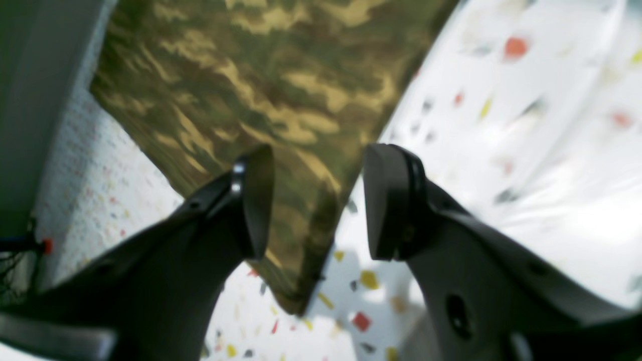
What is the depth value of the T-shirt at pixel (281, 75)? Answer: 221 millimeters
Under 60 millimeters from the camera, the spot at (604, 68)? Answer: no
Estimate the distance from the camera to the spot at (556, 81). Answer: 122 millimeters
Next: the spot at (611, 73) or the spot at (80, 80), which is closer to the camera? Answer: the spot at (611, 73)
depth from camera for the spot at (295, 274) Answer: 189 millimeters
Let me know the depth of the spot at (326, 68). Answer: 195 millimeters
Roughly how far is the T-shirt at pixel (281, 75) from the spot at (611, 73) in the actual scene? Answer: 195 millimeters
